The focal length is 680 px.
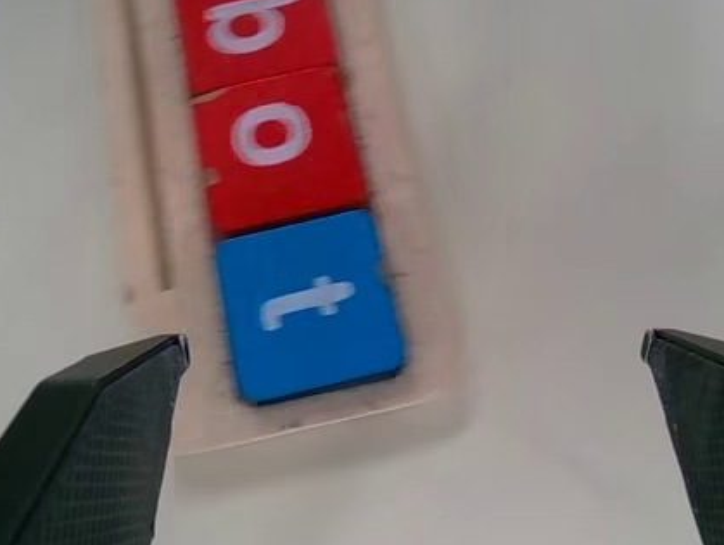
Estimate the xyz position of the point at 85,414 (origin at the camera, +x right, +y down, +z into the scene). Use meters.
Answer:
(-0.028, 0.015, 0.070)

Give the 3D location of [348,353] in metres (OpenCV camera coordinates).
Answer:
(-0.002, 0.015, 0.124)

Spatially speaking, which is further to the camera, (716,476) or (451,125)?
(451,125)

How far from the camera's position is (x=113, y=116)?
0.149 metres

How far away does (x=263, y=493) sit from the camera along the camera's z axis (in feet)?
0.430

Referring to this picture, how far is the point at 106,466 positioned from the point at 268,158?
0.252 ft

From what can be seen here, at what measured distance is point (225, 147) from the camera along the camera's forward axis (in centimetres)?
13.7

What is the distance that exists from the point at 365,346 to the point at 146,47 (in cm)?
8.2

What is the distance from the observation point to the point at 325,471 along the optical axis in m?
0.131

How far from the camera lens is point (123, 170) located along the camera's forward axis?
5.74 inches

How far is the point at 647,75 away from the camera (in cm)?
15.3

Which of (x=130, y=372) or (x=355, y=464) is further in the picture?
(x=355, y=464)

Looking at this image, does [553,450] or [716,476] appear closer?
[716,476]

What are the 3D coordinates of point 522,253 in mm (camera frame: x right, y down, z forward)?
(33, -4, 139)

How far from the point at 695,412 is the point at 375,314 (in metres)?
0.057

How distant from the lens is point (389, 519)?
130 millimetres

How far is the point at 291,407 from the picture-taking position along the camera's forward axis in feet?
0.421

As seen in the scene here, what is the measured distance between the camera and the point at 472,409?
5.21 inches

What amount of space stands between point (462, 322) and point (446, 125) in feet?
0.144

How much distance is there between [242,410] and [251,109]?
60 mm

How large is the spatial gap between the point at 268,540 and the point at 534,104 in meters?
0.107
